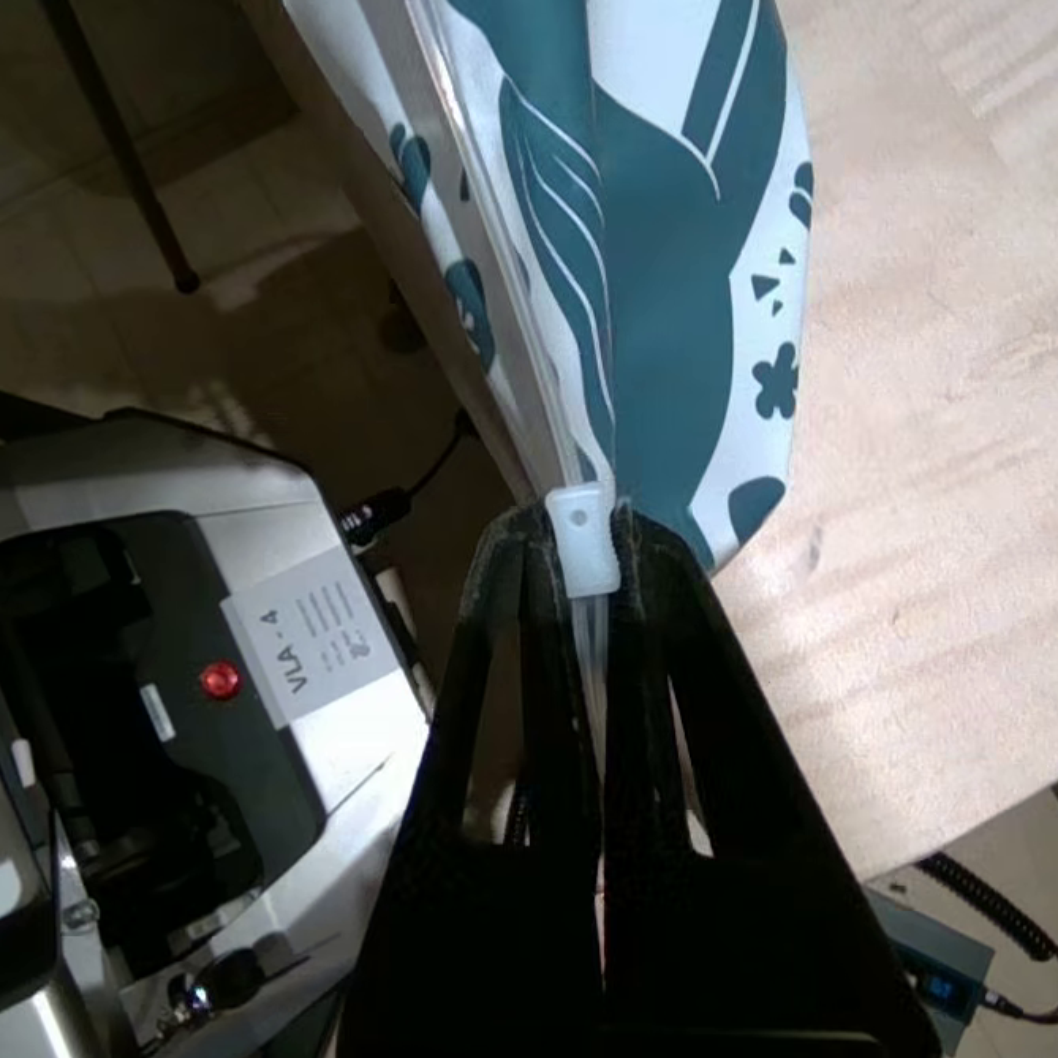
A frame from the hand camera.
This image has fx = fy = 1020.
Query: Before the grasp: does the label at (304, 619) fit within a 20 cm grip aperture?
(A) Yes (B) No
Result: (A)
